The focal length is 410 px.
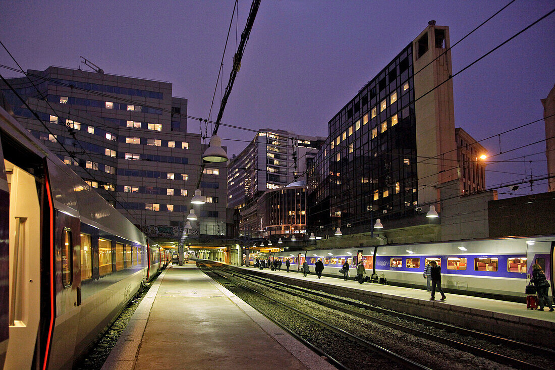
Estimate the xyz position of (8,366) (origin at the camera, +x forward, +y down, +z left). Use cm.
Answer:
(423, 186, 276)

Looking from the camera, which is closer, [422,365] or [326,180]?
[422,365]

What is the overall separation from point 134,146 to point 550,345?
7712cm

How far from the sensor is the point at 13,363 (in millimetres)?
4309

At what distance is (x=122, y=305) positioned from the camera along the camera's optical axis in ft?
49.5

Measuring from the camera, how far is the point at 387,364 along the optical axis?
348 inches

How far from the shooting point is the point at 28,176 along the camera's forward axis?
4.98 meters

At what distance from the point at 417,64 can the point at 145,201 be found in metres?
53.4

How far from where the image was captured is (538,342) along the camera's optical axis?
11133 millimetres

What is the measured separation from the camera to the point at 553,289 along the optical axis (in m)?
15.3

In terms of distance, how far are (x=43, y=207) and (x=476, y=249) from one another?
62.3ft

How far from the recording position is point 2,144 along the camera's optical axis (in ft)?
14.1

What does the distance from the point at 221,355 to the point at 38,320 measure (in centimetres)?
424

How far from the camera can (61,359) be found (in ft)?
18.5

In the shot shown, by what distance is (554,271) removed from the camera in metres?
15.5

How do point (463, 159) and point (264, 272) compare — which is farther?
point (463, 159)

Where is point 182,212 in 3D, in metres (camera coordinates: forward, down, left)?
(79.38, 5.25, 18.24)

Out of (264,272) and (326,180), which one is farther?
(326,180)

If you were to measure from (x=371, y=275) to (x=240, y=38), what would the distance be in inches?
905

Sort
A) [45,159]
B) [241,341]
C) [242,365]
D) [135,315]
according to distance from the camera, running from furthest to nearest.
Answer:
[135,315], [241,341], [242,365], [45,159]

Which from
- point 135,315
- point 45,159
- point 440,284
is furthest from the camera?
point 440,284

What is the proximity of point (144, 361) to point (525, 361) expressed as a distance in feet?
27.0

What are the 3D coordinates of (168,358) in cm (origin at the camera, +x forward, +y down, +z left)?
(798, 337, 211)
